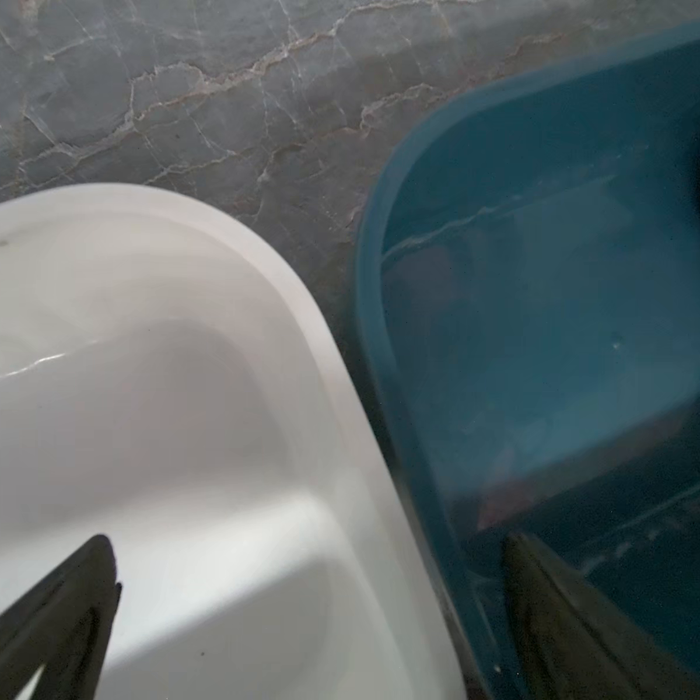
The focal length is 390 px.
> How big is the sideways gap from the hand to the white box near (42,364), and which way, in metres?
Left 0.090 metres.
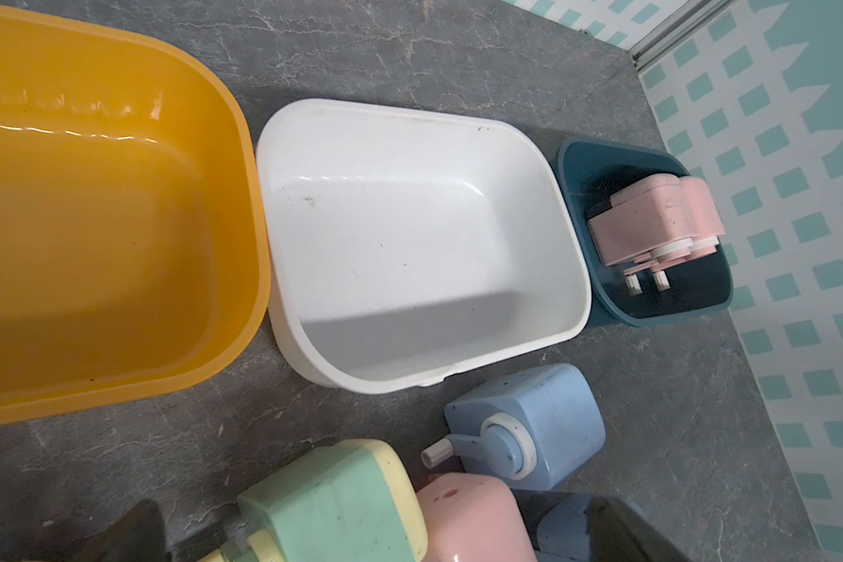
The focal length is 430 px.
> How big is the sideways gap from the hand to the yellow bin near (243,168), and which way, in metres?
Left 0.064 metres.
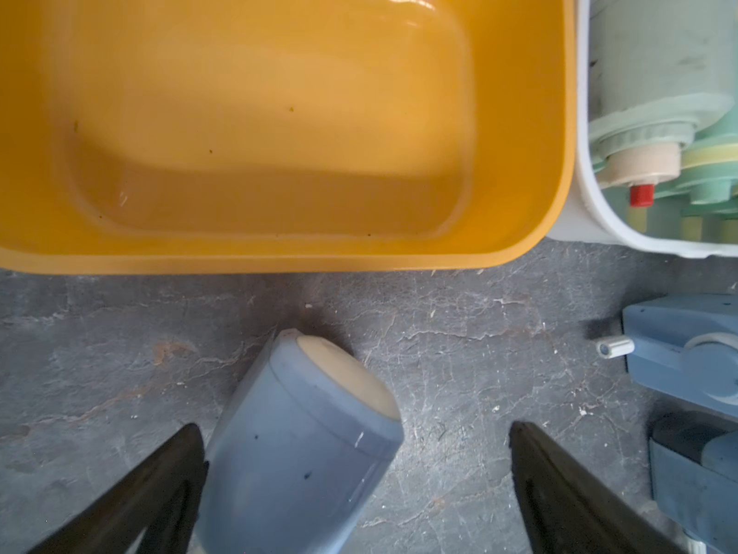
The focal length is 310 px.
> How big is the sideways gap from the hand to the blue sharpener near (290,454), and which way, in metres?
Left 0.018 metres.
